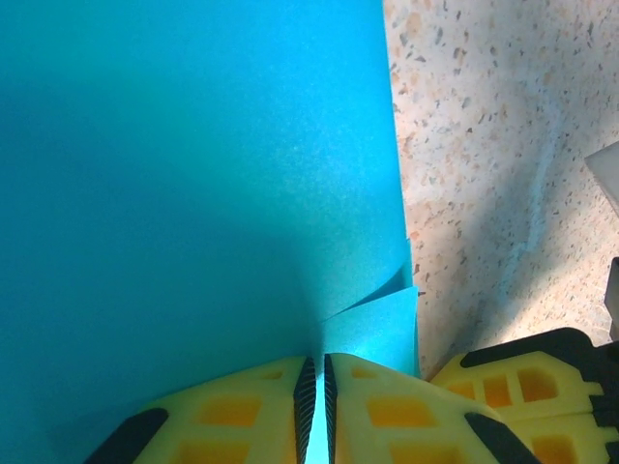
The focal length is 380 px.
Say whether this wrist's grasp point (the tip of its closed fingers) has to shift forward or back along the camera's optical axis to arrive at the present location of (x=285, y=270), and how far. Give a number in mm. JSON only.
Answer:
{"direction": "back", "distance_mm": 17}

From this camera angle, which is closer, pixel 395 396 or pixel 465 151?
pixel 395 396

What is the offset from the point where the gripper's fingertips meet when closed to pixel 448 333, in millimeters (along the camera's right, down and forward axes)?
(48, 1, 39)

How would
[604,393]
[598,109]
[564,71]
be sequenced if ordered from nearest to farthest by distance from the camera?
[604,393], [564,71], [598,109]

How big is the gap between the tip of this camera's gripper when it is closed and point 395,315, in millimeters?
27

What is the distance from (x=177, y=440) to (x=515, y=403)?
9.8 cm

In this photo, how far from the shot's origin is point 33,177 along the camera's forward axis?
47mm

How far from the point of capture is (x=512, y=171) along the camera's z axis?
0.402 ft

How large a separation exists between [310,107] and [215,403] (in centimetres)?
5.6

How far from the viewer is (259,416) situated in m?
0.061

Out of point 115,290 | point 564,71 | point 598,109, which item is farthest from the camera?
point 598,109

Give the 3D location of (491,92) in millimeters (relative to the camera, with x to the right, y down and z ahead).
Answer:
(50, -38, 102)

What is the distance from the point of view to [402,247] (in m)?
0.098

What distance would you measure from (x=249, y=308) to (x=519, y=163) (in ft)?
0.338

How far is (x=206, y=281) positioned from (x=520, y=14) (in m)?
0.105

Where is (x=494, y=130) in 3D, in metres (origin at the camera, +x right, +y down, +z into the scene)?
(0.054, -0.029, 0.109)

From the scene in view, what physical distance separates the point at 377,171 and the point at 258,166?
0.030m

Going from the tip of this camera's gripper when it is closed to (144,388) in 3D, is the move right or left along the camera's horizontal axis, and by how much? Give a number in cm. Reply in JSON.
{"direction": "left", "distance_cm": 3.0}

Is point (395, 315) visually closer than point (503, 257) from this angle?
Yes

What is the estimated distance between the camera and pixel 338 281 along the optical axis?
0.281 ft

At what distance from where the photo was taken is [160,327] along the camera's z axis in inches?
2.49

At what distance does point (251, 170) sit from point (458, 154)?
0.064m

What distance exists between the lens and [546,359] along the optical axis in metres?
0.112

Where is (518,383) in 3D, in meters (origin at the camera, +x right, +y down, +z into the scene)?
(0.063, 0.046, 0.112)

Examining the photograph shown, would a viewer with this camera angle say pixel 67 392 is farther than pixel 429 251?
No

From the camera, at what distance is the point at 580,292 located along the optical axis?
0.215m

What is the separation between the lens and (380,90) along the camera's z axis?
77mm
